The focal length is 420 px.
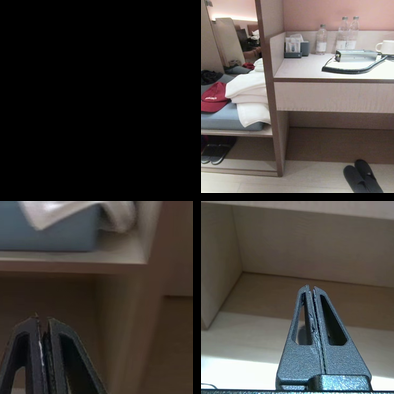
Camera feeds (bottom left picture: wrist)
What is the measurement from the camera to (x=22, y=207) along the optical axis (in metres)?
0.604

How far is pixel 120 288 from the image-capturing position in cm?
81.0

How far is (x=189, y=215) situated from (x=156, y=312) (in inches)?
21.78

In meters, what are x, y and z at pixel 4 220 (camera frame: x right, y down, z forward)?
(-0.132, -0.112, 0.610)

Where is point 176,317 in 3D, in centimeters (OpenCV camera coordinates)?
(21.4, 5.8, 124.3)

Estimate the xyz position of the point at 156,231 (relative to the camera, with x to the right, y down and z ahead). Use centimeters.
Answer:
(7.8, -8.8, 61.7)

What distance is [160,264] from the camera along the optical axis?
2.124 ft

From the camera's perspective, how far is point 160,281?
66.3cm

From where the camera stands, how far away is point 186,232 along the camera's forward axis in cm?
120.8

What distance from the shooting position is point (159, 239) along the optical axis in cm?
62.4

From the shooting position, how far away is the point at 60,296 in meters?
1.158

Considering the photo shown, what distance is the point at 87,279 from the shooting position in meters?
1.223

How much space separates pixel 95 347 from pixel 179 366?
23.5cm

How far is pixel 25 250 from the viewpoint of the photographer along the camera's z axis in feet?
2.096
